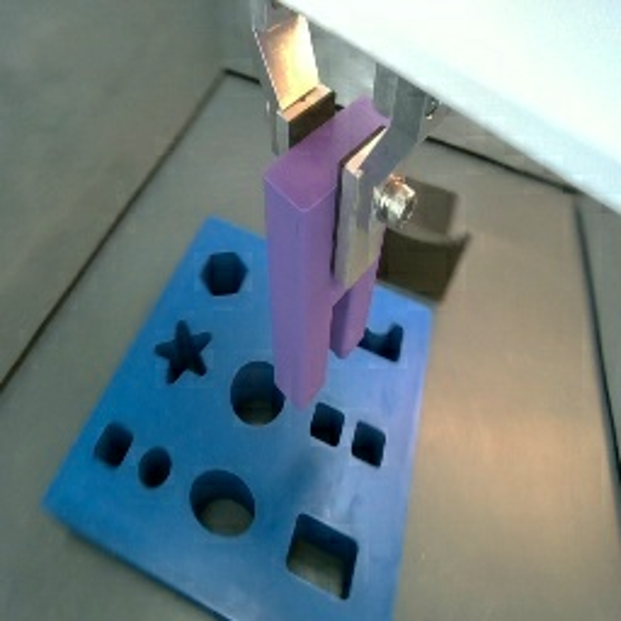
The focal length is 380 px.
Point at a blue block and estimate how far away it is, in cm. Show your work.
Pixel: (321, 493)
Opposite edges: (114, 374), (406, 494)
Span in pixels = √((406 - 114)² + (494 - 374)²) = 316 px
True span ≈ 22.6 cm
Distance = focal length × true span / span in pixels = 380 × 22.6 / 316 = 27.2 cm
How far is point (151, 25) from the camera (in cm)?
46.0
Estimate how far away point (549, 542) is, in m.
0.307
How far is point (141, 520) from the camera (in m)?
0.243
